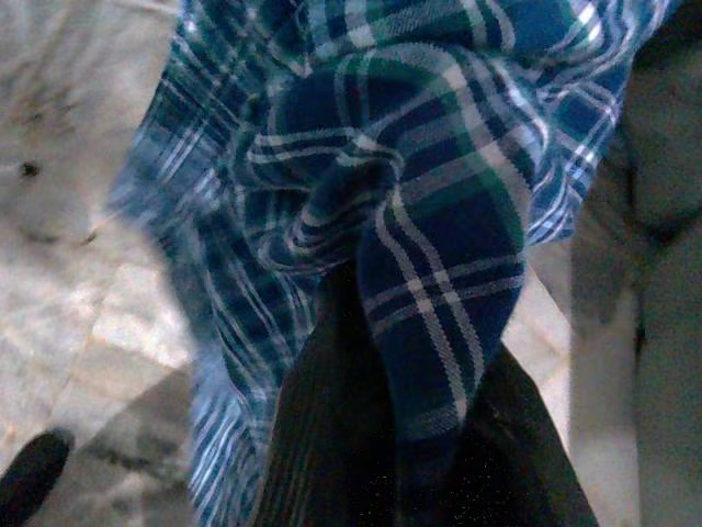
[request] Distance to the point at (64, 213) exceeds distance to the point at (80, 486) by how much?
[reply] 20.0 cm.
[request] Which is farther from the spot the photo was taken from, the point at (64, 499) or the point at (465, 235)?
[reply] The point at (64, 499).
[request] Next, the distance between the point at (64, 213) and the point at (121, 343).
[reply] 29.9 cm.
